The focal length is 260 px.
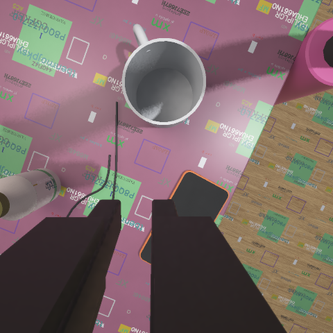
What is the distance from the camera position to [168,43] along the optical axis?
269 millimetres

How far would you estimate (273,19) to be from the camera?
0.363 metres

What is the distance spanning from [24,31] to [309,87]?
1.391 ft

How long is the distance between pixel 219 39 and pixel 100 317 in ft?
1.525

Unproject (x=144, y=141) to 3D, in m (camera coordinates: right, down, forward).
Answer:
(-0.033, -0.037, 0.383)

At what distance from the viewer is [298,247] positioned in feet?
3.618

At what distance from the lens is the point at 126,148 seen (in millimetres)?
384

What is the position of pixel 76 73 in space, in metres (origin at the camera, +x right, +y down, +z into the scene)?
(-0.132, -0.135, 0.371)

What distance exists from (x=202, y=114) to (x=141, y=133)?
9.3 cm

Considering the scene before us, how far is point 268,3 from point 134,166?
0.969 ft

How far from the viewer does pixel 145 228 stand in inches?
15.69

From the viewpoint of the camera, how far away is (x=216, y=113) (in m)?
0.378

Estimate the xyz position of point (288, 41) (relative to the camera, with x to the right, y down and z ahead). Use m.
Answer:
(0.170, -0.175, 0.367)

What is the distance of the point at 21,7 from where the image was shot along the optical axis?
0.360 metres

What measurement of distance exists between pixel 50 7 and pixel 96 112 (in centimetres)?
15.8

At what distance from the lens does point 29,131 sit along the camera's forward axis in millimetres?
380

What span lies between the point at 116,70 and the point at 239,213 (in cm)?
87.4

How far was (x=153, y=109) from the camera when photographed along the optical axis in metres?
0.373
